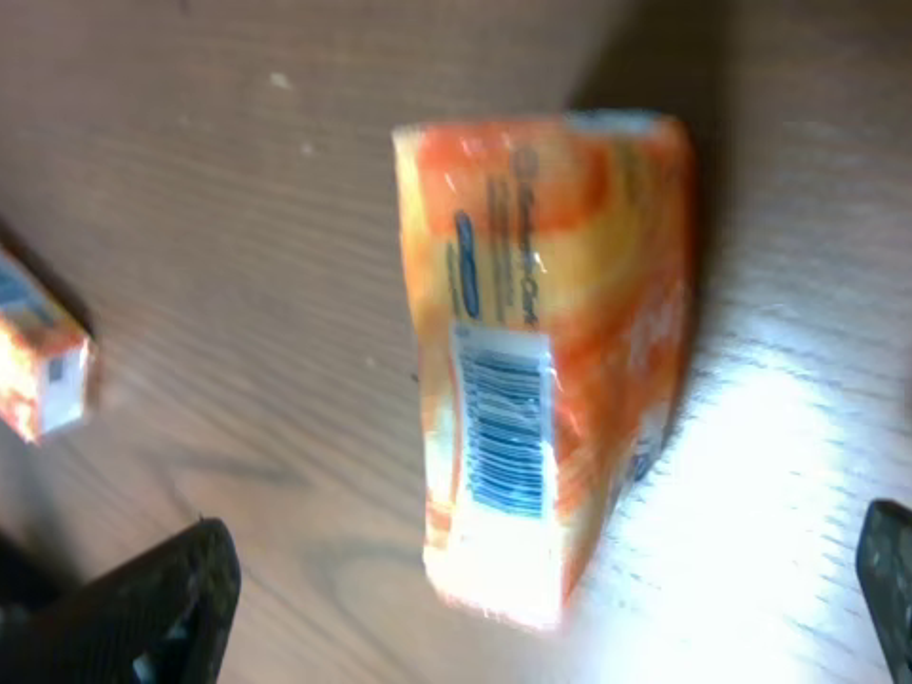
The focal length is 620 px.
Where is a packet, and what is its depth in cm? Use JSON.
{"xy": [546, 200], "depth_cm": 7.5}
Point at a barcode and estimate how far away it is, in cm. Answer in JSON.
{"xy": [504, 358], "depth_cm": 8.2}
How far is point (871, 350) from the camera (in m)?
0.11
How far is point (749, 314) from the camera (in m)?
0.11
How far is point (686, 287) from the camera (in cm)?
11.6
